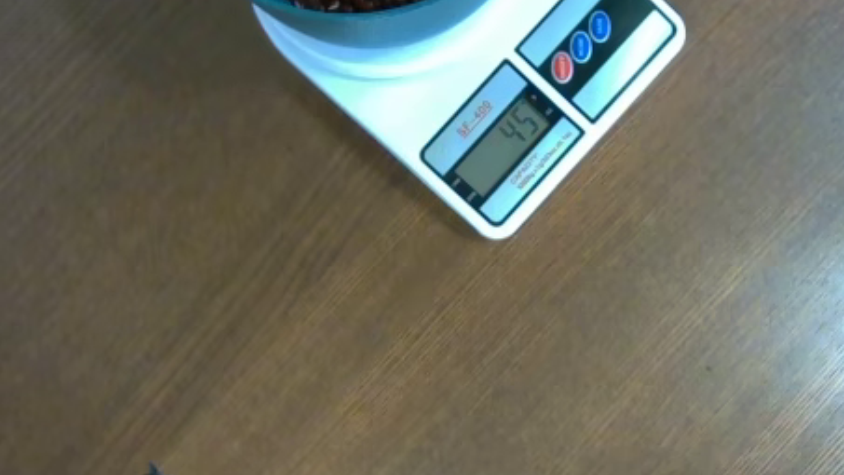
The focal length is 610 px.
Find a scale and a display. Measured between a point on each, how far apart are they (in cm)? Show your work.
Scale: pixel (489, 101), depth ≈ 30.9 cm
Display: pixel (522, 127), depth ≈ 31.0 cm
Difference in the image plane ≈ 2.2 cm
Depth difference = 31.0 − 30.9 = 0.1 cm
Straight-line distance = √(difference in the image plane² + depth difference²) = √(2.2² + 0.1²) = 2.2 cm
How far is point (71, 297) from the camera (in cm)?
33.3
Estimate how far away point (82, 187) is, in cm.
33.7
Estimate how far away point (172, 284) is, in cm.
33.1
